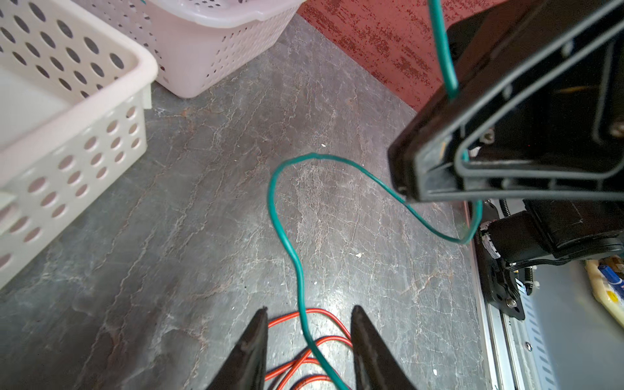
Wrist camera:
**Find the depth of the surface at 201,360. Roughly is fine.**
approximately 6 in

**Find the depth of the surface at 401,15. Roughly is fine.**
approximately 18 in

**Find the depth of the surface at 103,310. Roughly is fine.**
approximately 5 in

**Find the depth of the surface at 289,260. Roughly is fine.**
approximately 8 in

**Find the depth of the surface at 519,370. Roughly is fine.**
approximately 11 in

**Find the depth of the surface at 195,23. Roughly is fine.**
approximately 5 in

